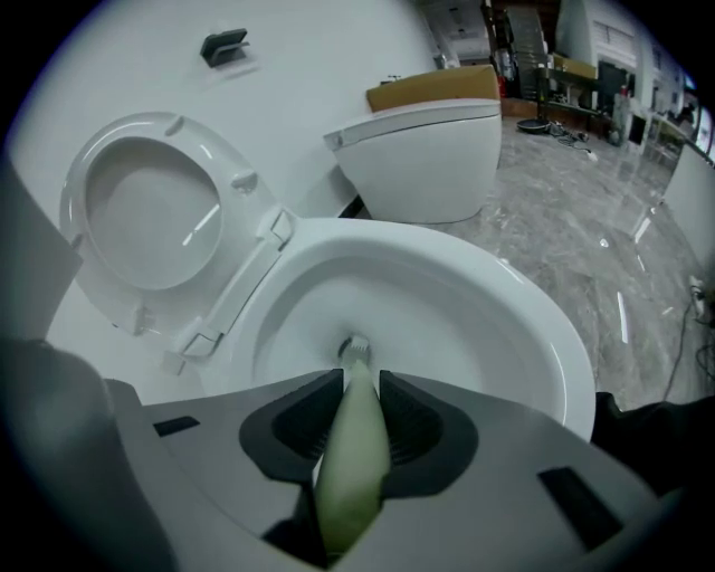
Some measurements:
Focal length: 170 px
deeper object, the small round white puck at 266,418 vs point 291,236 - no small round white puck visible
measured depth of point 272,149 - 526 millimeters
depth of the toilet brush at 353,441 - 65 millimeters
